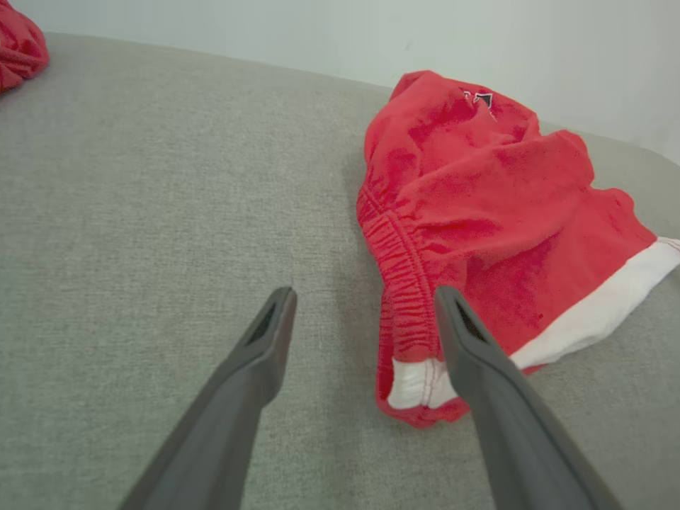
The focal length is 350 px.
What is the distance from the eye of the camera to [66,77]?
246 millimetres

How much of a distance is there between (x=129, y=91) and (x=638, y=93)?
1033mm

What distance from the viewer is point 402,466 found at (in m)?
0.132

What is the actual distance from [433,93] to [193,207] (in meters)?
0.160

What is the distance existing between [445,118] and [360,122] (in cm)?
8.6

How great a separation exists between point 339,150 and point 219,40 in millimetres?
466

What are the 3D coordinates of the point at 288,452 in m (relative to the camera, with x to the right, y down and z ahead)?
(-0.018, 0.068, 0.122)

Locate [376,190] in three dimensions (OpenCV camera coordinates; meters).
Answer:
(0.019, -0.034, 0.179)

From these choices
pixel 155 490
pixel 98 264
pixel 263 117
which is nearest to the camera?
pixel 155 490

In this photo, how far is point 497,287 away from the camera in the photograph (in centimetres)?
17.6

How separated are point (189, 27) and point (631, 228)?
645 millimetres

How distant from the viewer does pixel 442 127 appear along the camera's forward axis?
21.8 cm

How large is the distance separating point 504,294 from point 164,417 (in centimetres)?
15.8

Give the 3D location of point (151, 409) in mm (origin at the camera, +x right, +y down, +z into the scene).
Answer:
(-64, 52, 119)

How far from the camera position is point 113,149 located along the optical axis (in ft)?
0.649

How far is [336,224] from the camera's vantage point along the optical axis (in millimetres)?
194

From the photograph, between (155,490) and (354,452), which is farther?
(354,452)

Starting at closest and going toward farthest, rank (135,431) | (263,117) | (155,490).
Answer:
(155,490) < (135,431) < (263,117)

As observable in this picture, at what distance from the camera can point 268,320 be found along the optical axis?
93mm

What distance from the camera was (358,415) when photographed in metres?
0.135

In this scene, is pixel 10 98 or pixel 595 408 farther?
pixel 10 98

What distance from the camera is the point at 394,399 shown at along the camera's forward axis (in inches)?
4.87

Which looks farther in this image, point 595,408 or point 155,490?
point 595,408
